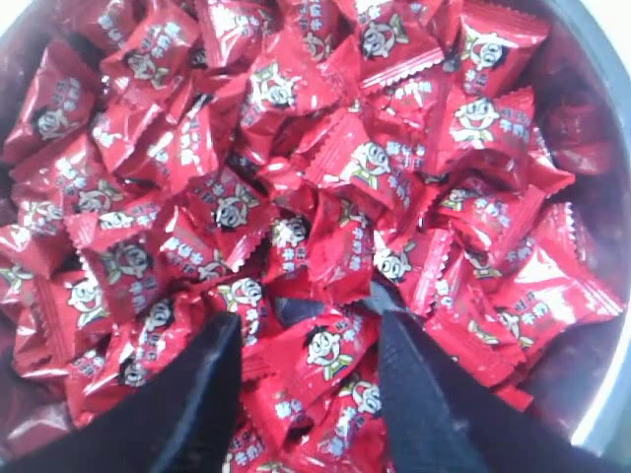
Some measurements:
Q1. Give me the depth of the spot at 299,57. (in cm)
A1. I'd say 16.3 cm.

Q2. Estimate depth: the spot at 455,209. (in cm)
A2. About 16.4 cm from the camera.

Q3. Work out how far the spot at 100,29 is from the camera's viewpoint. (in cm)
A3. Around 17.8 cm.

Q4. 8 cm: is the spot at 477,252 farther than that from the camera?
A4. yes

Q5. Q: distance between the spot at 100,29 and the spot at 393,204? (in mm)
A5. About 124 mm apart.

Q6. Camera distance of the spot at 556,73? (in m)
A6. Roughly 0.164 m.

